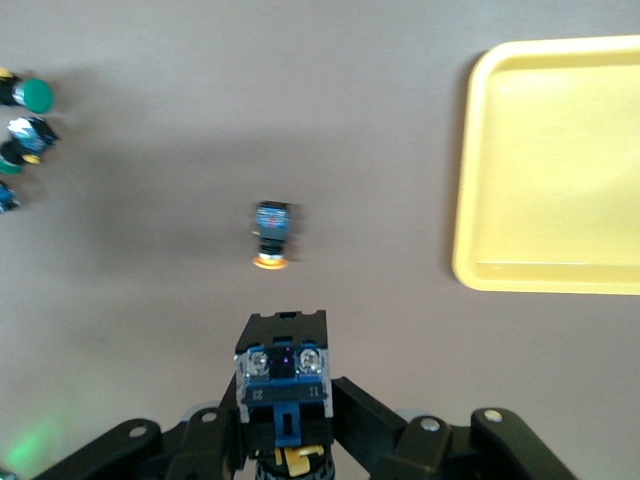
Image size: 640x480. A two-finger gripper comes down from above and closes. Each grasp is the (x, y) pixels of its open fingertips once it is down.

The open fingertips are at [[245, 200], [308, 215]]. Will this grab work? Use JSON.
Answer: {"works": true}

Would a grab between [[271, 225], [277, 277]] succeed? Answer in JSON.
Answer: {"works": false, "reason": "finger_hits_object"}

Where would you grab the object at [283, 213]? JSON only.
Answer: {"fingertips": [[254, 230], [297, 236]]}

